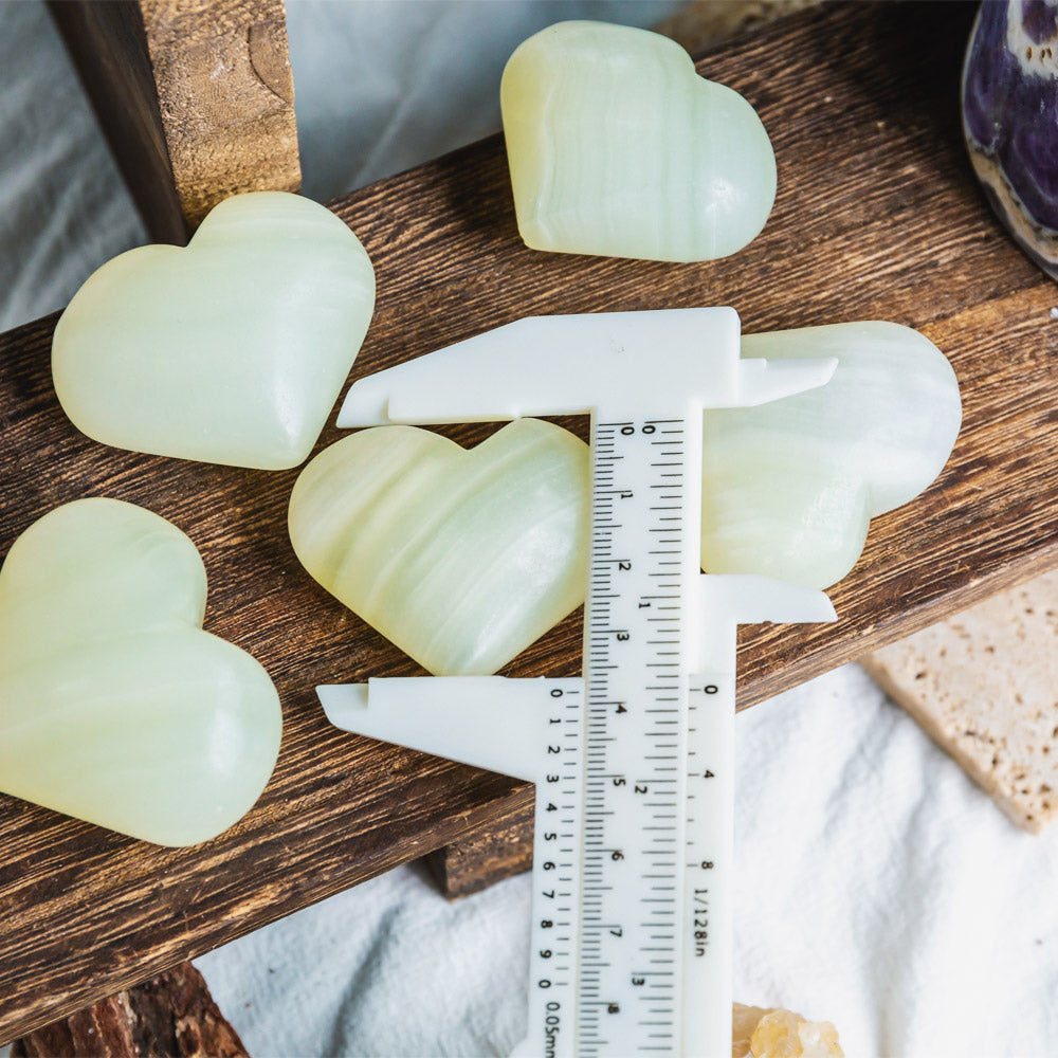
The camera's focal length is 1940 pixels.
Input: will need to grip the banded calcite heart at column 220, row 338, how wide is it
(A) 0.026 meters (B) 0.049 meters
Output: (B) 0.049 meters
Input: Estimate the physical length of the vernier caliper jaw at column 579, row 371 from the picture.
(A) 0.044 meters (B) 0.108 meters (C) 0.028 meters (D) 0.069 meters
Output: (D) 0.069 meters
Input: Estimate the true distance between the banded calcite heart at column 220, row 338 and the vernier caliper jaw at column 579, row 371.
(A) 0.051 meters (B) 0.174 meters (C) 0.095 meters
Output: (A) 0.051 meters
